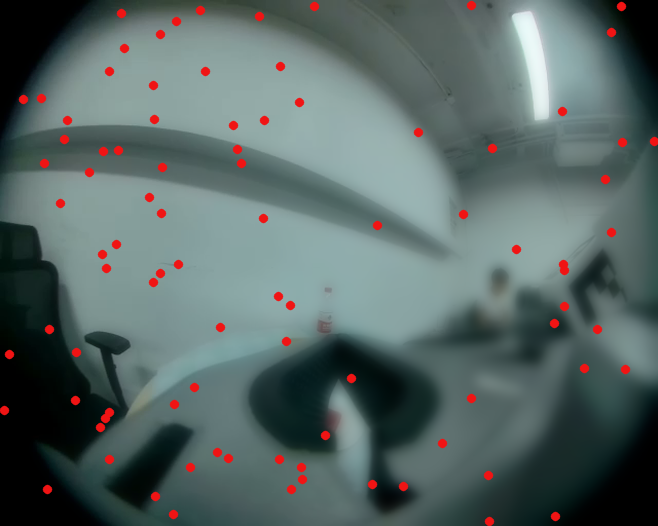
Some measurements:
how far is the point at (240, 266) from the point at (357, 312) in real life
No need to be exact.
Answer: 31 inches.
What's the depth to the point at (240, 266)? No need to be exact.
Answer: 26 inches.
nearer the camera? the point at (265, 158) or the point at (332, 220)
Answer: The point at (265, 158).
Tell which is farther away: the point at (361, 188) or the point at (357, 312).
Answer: The point at (357, 312).
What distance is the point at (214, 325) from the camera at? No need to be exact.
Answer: 23 inches.
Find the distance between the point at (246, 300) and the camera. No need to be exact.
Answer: 26 inches.
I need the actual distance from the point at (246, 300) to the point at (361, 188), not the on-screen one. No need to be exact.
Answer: 34 inches.
